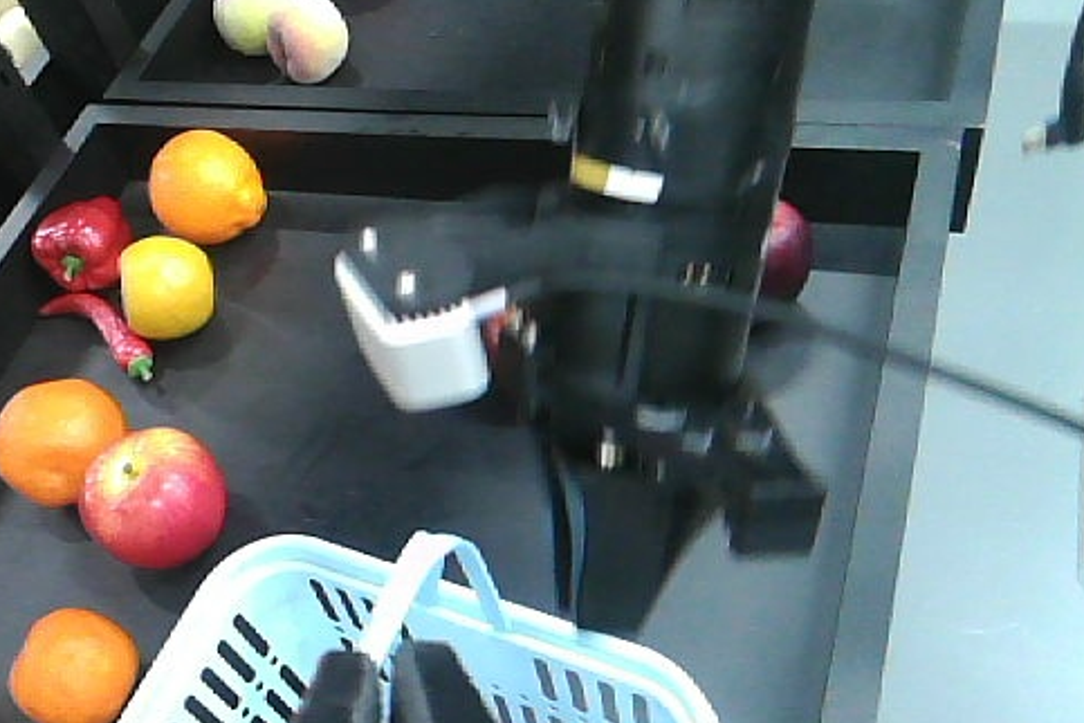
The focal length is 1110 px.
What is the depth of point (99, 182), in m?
1.028
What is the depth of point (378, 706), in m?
0.101
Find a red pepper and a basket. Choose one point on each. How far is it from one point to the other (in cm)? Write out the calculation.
Red pepper: at (77, 243), depth: about 93.4 cm
Basket: at (604, 717), depth: about 55.2 cm
Difference in the image plane: about 47.7 cm
Depth difference = 93.4 - 55.2 = 38.2 cm
Total distance = sqrt(difference in the image plane^2 + depth difference^2) = sqrt(47.7^2 + 38.2^2) = 61.1 cm
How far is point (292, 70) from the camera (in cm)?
106.6
